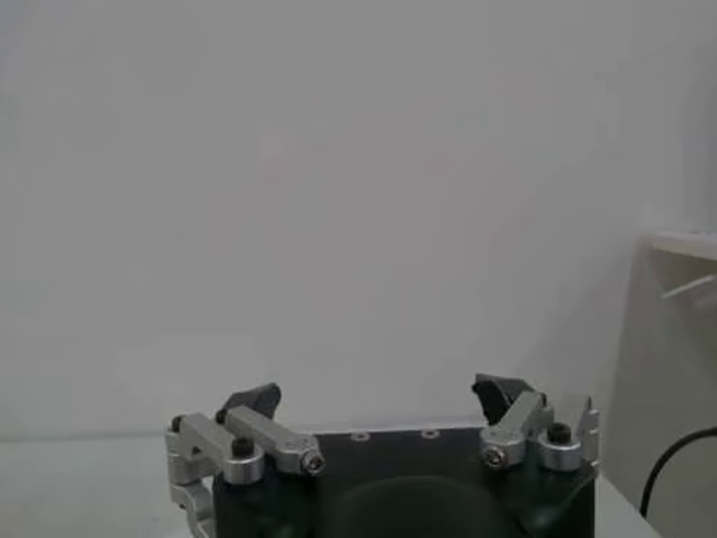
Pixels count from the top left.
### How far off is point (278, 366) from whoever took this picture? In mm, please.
558 mm

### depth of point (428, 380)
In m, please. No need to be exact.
0.56 m

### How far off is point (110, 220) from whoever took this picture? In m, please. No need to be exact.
0.53 m

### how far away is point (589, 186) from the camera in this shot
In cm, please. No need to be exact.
51 cm

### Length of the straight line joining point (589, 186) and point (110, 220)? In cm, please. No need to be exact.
52 cm

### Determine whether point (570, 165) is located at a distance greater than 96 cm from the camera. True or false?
False

